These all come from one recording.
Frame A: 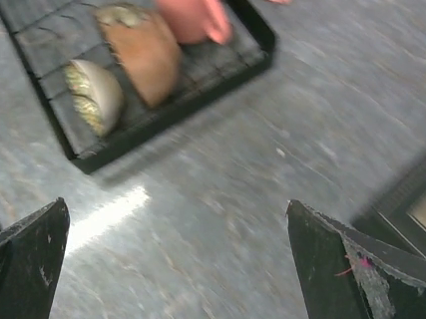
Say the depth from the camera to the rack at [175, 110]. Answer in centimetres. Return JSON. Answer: {"estimate_cm": 44.9}
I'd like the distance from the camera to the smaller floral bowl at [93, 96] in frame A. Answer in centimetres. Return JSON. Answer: {"estimate_cm": 43.6}
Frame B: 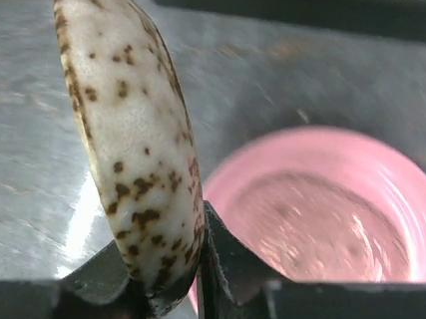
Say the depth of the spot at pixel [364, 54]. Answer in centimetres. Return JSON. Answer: {"estimate_cm": 31.6}
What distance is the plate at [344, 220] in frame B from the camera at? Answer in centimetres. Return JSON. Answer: {"estimate_cm": 31.1}
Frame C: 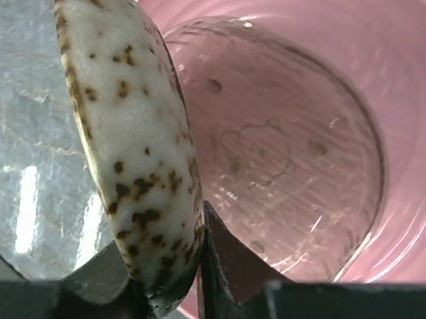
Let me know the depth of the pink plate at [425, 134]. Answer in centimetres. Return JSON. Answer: {"estimate_cm": 16.4}
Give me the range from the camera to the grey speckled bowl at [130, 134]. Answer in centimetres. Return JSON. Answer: {"estimate_cm": 6.5}
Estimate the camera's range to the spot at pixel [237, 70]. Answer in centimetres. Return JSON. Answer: {"estimate_cm": 20.0}
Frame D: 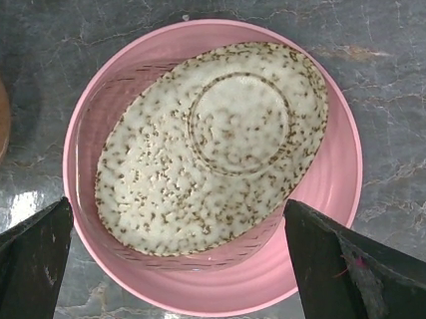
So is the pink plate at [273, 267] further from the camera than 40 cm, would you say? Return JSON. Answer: {"estimate": false}
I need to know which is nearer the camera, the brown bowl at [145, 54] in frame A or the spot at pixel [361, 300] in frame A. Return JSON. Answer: {"estimate": "spot at pixel [361, 300] in frame A"}
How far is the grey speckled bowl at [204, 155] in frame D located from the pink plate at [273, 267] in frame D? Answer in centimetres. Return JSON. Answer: {"estimate_cm": 9.6}
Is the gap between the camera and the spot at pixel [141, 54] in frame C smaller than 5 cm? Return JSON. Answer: {"estimate": false}
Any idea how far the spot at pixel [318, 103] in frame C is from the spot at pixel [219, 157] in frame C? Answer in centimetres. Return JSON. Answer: {"estimate_cm": 6.2}
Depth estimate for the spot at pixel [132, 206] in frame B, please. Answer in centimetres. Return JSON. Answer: {"estimate_cm": 6.8}
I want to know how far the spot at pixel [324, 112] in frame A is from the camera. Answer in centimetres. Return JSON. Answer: {"estimate_cm": 50.8}
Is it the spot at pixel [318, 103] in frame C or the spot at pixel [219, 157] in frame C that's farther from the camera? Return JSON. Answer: {"estimate": "spot at pixel [219, 157] in frame C"}
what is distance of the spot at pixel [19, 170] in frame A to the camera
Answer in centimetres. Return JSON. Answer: {"estimate_cm": 49.8}
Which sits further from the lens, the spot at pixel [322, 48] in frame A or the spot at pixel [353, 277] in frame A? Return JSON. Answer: {"estimate": "spot at pixel [322, 48] in frame A"}
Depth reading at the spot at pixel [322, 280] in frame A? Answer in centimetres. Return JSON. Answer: {"estimate_cm": 11.6}
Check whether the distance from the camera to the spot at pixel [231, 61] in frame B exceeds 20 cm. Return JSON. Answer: {"estimate": true}
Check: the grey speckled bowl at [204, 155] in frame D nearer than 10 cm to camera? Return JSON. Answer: {"estimate": false}
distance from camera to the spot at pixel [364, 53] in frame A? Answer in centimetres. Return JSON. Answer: {"estimate_cm": 53.0}
